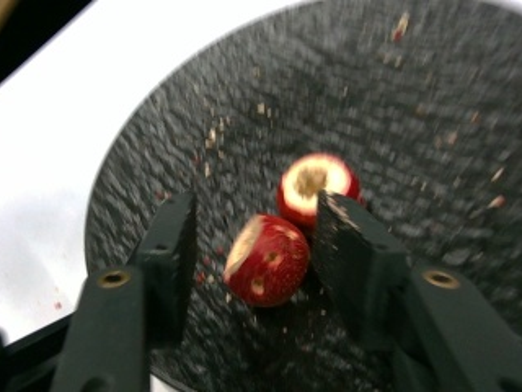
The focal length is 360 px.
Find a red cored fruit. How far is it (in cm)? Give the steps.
Position in the image: (317, 172)
Endpoints: (279, 208), (351, 170)
Size in the image = √((351 − 279)² + (208 − 170)²) = 81 px
Real size ≈ 2.6 cm
Distance = focal length × real size ÷ size in the image = 360 × 2.6 ÷ 81 = 11.6 cm
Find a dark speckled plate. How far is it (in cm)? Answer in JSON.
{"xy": [439, 108], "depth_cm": 14.1}
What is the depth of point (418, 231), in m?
0.12
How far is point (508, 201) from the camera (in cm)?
10.9
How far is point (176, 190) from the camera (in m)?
0.18
